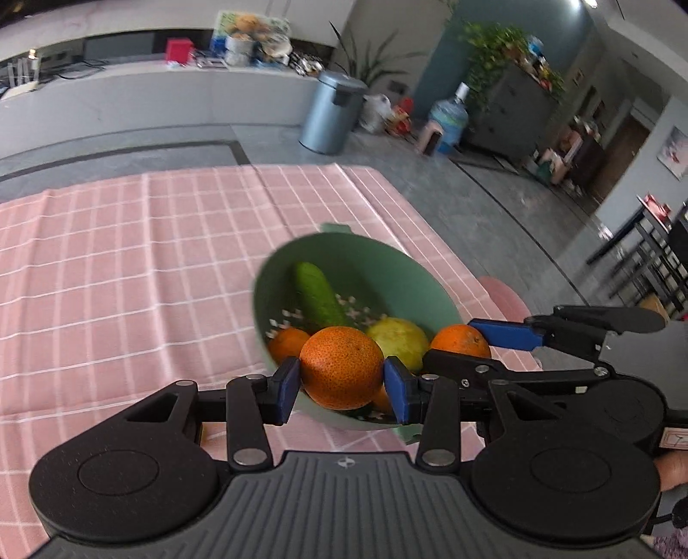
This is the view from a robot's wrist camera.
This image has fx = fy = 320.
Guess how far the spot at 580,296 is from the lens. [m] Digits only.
1.55
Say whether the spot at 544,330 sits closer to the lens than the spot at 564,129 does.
yes
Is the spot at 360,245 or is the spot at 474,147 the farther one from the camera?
spot at 474,147
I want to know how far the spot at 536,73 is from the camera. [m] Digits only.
2.03
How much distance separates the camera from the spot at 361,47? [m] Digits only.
1.58
